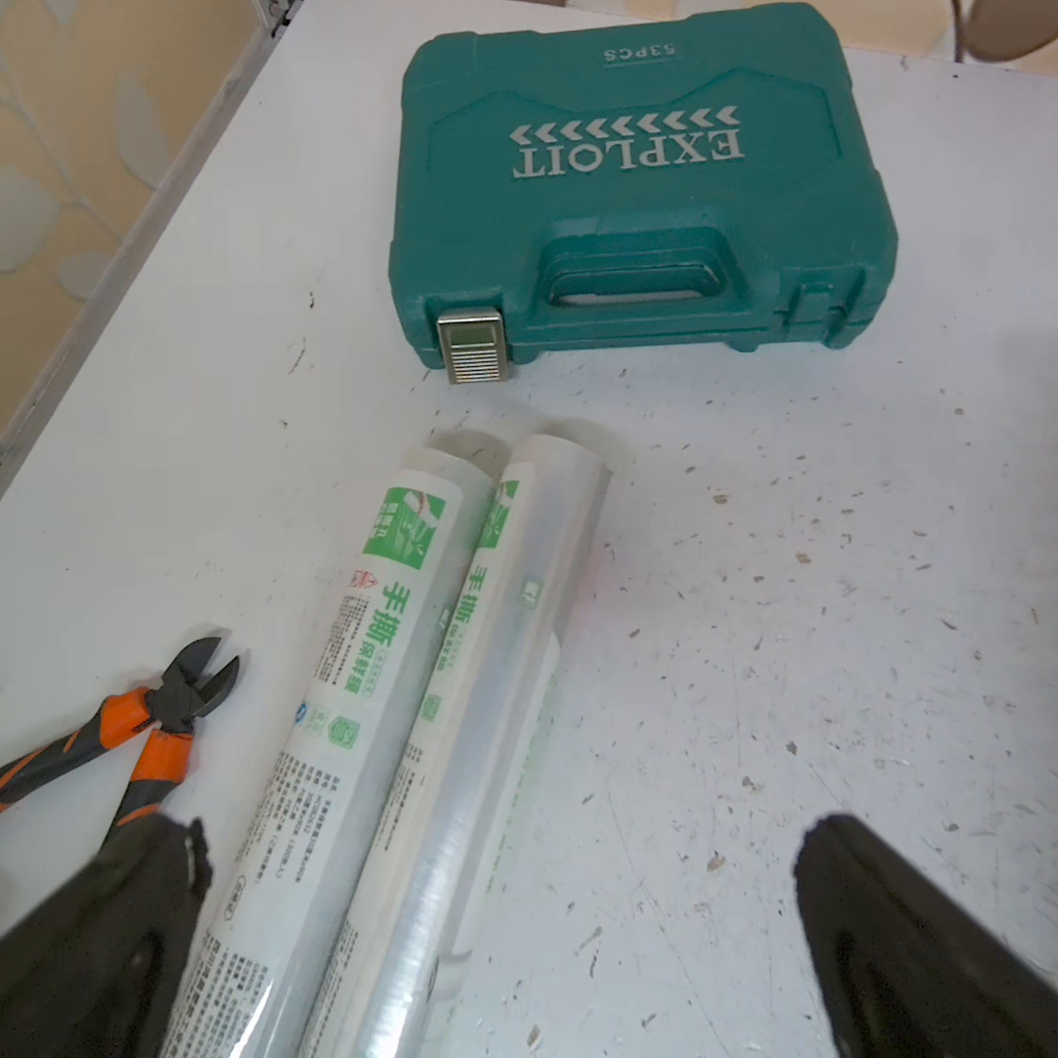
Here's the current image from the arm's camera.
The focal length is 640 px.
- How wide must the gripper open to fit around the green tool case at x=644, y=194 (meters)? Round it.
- Close to 0.24 m.
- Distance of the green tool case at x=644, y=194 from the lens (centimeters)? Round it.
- That's 32 cm.
